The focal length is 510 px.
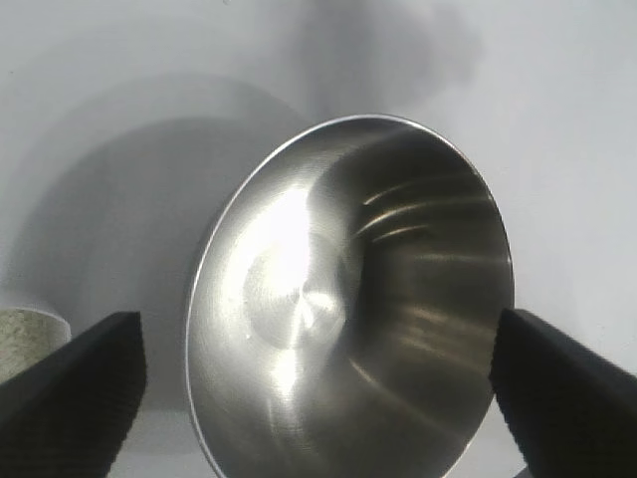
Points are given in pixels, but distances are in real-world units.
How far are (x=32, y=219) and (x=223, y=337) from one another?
0.396 feet

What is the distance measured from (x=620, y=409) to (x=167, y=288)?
0.270 meters

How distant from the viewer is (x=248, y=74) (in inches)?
13.31

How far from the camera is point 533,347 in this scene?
0.104 metres

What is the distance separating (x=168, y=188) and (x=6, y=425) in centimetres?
24.6

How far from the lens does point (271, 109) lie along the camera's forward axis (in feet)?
1.136

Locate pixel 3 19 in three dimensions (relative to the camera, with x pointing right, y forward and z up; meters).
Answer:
(-0.164, 0.264, 0.105)

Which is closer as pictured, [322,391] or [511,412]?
[511,412]

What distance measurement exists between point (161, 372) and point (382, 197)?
0.557 ft

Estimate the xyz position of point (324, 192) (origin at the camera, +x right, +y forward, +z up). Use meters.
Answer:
(0.000, 0.323, 0.021)

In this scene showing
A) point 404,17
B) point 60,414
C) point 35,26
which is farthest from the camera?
point 404,17

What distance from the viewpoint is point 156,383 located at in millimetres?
306

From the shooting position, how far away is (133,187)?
0.300 metres

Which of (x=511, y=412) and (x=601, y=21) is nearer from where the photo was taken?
(x=511, y=412)

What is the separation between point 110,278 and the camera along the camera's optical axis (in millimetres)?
293

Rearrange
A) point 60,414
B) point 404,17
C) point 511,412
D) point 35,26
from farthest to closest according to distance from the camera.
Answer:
point 404,17, point 35,26, point 511,412, point 60,414

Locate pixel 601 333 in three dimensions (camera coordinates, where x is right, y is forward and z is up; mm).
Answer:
(258, 483, -100)

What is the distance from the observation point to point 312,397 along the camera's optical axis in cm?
31.9

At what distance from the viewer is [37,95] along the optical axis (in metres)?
0.273

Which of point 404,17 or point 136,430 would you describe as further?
point 404,17

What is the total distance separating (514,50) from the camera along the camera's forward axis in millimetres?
432

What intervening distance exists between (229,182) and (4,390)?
0.251 metres

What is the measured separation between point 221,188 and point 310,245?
0.222 feet
